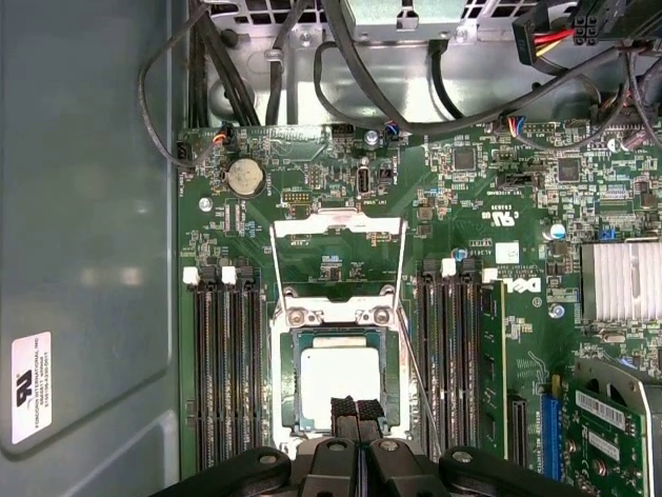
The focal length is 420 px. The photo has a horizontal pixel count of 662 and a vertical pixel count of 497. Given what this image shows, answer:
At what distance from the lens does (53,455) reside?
0.437ft

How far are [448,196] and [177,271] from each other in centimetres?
15.9

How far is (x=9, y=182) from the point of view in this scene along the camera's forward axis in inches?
4.70

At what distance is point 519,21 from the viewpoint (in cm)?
19.6

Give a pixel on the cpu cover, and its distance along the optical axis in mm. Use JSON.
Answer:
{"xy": [337, 219], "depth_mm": 231}

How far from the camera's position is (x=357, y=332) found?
226mm

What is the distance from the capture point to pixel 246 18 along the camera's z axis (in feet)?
0.783

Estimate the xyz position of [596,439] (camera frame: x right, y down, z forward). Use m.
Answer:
(0.119, 0.086, 0.183)

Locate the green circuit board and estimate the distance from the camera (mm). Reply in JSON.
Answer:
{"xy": [435, 197], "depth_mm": 234}

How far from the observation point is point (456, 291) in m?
0.227

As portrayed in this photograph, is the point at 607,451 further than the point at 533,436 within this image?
No

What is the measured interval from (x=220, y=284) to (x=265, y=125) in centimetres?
9.3

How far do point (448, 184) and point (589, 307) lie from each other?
3.97 inches

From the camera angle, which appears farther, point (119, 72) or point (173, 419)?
point (173, 419)

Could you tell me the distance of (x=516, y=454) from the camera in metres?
0.221

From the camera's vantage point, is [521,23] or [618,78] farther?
[618,78]

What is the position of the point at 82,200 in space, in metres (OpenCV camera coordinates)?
(-0.093, -0.018, 0.154)

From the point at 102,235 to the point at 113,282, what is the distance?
0.069ft

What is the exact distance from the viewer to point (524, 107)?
24.4 cm
